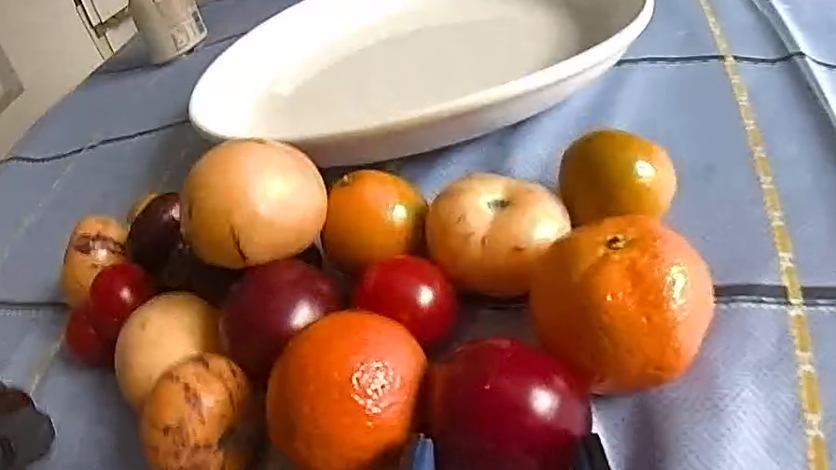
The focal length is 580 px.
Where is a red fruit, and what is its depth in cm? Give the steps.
Location: (406, 288)
Opposite edges: (366, 269), (457, 322)
Size in the image = √((457 - 366)² + (322 - 269)²) = 105 px
True size ≈ 3.1 cm
Distance from the camera = focal length × true size / size in the image = 580 × 3.1 / 105 = 17.1 cm
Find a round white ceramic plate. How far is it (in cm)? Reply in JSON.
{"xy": [422, 56], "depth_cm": 31.1}
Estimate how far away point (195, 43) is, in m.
0.469
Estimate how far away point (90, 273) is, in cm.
20.1
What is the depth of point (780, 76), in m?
0.251
